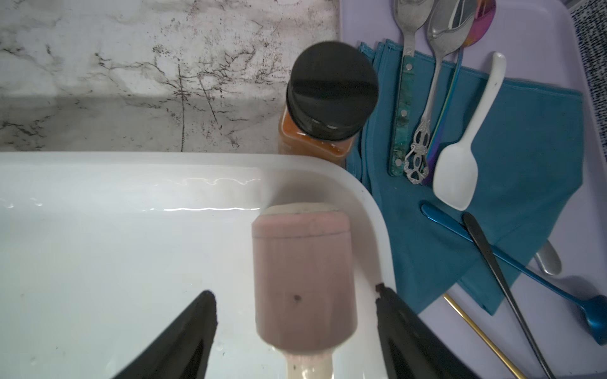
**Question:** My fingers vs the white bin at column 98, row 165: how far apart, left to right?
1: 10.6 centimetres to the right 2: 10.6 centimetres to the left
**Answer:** 2

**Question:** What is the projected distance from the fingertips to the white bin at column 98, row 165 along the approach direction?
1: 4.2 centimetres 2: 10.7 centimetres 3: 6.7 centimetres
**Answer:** 1

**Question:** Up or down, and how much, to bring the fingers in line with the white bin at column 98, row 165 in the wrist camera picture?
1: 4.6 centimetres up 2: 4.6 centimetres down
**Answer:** 1

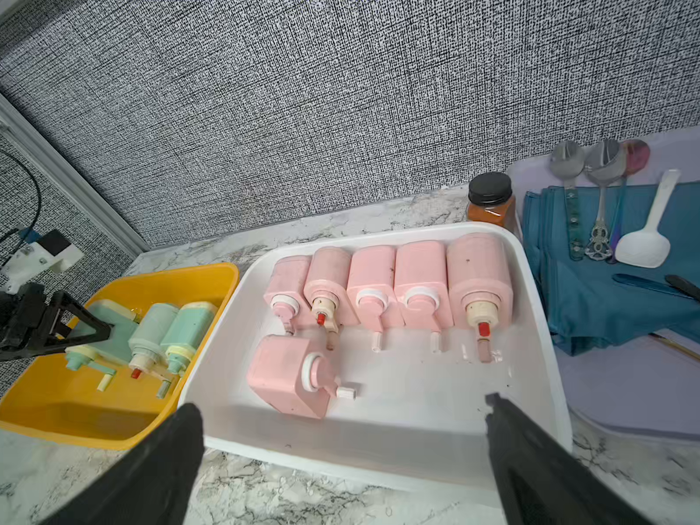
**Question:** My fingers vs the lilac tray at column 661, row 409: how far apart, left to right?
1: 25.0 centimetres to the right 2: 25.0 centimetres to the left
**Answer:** 1

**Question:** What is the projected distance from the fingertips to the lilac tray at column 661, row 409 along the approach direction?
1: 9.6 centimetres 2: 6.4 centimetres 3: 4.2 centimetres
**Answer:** 1

